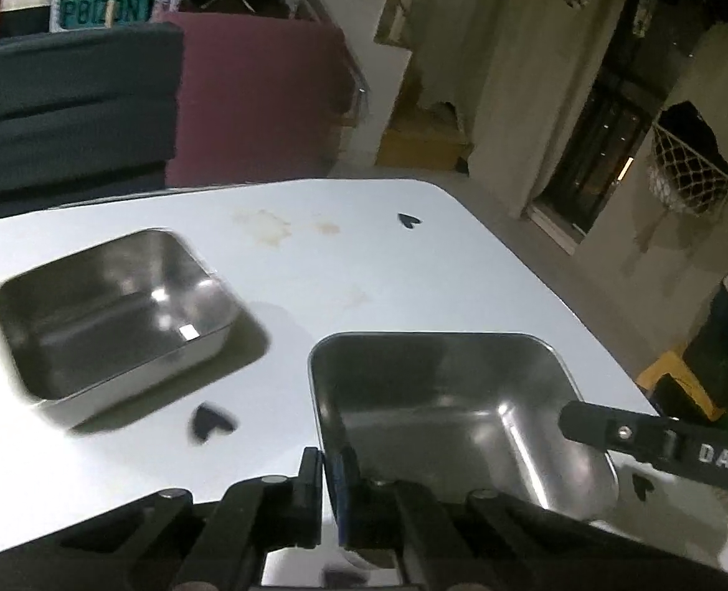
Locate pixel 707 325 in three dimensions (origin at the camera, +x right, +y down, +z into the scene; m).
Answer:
(1.319, 0.067, 1.427)

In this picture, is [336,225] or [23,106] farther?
[23,106]

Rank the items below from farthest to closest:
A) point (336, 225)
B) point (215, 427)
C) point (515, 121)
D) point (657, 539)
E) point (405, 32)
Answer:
point (515, 121) → point (405, 32) → point (336, 225) → point (657, 539) → point (215, 427)

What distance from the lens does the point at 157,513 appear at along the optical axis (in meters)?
0.077

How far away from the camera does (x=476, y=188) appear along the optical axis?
278.8 centimetres

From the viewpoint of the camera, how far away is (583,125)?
85.94 inches

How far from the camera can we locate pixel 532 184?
8.032 feet

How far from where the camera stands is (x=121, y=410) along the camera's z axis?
0.235 m

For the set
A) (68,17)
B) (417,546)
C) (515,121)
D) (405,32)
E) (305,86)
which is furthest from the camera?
(515,121)

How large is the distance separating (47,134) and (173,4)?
1.157 metres

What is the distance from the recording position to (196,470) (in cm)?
22.4

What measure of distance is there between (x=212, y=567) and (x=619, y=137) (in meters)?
2.514

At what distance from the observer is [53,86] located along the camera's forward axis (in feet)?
1.766

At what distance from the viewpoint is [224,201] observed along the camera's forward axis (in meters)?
0.423

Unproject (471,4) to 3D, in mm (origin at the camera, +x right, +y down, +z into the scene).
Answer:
(612, -1633, 2181)

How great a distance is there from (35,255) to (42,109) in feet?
1.384

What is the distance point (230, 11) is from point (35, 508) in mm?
1813

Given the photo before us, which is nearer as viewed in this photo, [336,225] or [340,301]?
[340,301]

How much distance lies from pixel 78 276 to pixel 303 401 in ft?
0.554

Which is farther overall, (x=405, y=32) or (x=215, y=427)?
(x=405, y=32)

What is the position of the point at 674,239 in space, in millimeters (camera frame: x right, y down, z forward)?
(1415, -299, 1780)

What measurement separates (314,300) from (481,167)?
263.3 centimetres

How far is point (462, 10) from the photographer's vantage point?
86.33 inches
